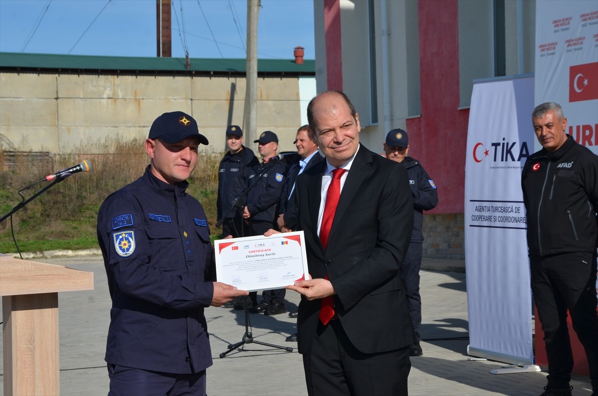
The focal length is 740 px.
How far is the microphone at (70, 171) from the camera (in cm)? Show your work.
Edge pixels: (47, 180), (90, 162)
Physical size parallel to the image plane ≈ 32.0 cm
Size in pixels = √((90 − 47)² + (180 − 162)²) = 47 px
Depth = focal length × physical size / size in pixels = 740 × 32.0 / 47 = 503.8 cm
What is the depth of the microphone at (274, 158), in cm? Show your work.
Edge pixels: (263, 159), (283, 156)
Physical size parallel to the image plane ≈ 25.9 cm
Size in pixels = √((283 − 263)² + (159 − 156)²) = 20 px
Depth = focal length × physical size / size in pixels = 740 × 25.9 / 20 = 958.3 cm
